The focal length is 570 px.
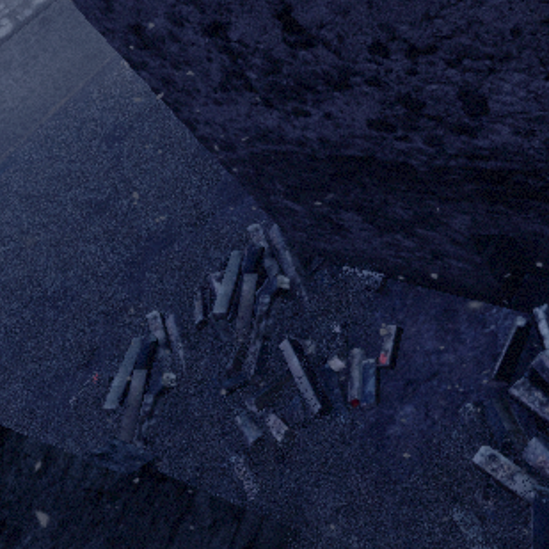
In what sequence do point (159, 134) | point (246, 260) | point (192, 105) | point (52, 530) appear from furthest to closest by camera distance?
1. point (159, 134)
2. point (246, 260)
3. point (192, 105)
4. point (52, 530)

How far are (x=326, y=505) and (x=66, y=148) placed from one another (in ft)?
50.4

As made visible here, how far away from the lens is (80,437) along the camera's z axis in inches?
345

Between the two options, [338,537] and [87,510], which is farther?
[338,537]

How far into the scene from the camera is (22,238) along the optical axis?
51.0ft

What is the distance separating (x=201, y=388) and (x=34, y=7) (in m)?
20.8

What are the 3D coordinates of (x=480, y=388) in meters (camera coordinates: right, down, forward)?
(2.12, 1.16, 5.63)

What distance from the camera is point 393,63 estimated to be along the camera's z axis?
3.62m

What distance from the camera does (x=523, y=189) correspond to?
393 centimetres

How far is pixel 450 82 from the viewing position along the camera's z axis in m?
3.44

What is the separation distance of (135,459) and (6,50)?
74.3 feet

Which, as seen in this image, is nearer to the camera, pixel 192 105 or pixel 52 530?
pixel 52 530

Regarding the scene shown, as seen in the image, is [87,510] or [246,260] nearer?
[87,510]

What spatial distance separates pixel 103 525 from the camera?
14.1 ft

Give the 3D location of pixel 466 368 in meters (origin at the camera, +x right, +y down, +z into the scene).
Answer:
(2.05, 0.99, 5.86)

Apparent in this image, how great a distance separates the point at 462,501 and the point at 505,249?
2.41 metres

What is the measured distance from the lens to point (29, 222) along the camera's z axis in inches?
637

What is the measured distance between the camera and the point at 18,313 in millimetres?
12864

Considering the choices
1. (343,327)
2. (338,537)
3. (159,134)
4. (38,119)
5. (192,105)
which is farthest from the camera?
(38,119)

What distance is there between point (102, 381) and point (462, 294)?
5.61 m

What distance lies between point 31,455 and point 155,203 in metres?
8.51

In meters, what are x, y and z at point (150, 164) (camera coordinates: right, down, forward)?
(-2.66, -2.53, 13.42)

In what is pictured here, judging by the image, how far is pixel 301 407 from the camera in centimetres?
650
